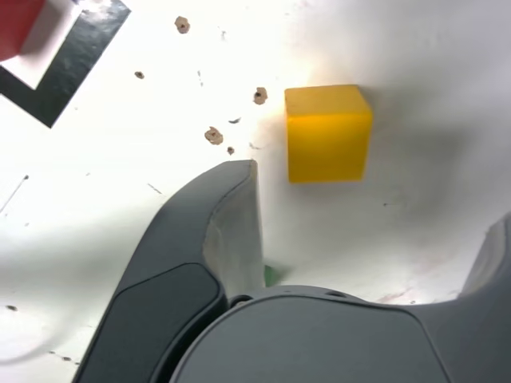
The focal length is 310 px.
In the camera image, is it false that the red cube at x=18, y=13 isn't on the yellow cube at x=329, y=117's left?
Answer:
Yes
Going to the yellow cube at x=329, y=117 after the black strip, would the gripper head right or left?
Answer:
Right
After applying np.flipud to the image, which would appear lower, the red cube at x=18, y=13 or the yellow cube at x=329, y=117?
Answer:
The red cube
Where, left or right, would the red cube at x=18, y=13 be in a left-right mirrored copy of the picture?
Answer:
Right
